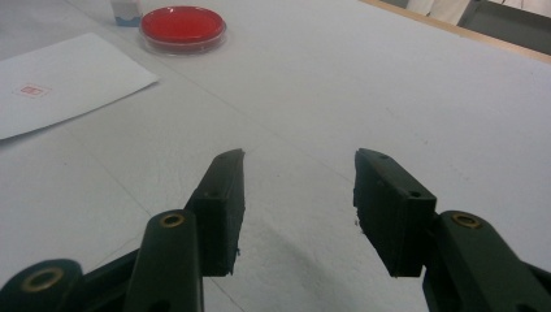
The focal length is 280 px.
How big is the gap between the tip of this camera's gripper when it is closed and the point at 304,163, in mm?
64

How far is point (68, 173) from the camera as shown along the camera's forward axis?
15.5 centimetres

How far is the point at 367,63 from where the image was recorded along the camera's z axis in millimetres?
271

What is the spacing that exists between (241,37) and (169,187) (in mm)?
192

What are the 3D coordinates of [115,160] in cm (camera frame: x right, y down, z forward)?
(-9.3, 0.3, 16.4)

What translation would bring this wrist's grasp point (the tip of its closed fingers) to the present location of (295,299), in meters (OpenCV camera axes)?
(0.000, 0.055, 0.009)

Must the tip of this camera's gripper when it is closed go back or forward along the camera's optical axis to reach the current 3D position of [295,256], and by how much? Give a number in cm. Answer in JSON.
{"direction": "forward", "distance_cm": 2.2}

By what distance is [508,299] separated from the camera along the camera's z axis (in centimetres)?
4.6

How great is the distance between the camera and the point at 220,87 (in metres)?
0.22

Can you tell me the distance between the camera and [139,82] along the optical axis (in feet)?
0.71

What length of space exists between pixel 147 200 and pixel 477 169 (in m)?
0.20

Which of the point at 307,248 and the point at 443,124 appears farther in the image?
the point at 443,124

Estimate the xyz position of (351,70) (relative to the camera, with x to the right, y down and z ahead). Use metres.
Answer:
(0.070, -0.078, 0.258)

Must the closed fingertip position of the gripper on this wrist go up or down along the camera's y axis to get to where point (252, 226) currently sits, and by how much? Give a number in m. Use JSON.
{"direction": "down", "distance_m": 0.029}

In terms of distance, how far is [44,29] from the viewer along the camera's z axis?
0.861ft

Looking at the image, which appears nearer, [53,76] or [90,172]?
[90,172]

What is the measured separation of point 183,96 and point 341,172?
127mm

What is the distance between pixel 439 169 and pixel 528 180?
0.06 metres

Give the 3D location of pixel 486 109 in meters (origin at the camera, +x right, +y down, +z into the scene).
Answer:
(0.177, -0.038, 0.235)

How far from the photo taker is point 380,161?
3.47 inches

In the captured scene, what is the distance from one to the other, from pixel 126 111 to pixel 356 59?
8.21 inches

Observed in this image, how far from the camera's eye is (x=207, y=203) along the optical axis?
0.242ft

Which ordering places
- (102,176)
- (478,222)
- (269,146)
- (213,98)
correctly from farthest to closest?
(213,98), (269,146), (102,176), (478,222)

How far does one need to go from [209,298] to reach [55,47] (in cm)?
25.5

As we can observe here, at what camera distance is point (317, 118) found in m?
0.21

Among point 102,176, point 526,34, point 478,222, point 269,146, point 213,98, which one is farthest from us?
point 526,34
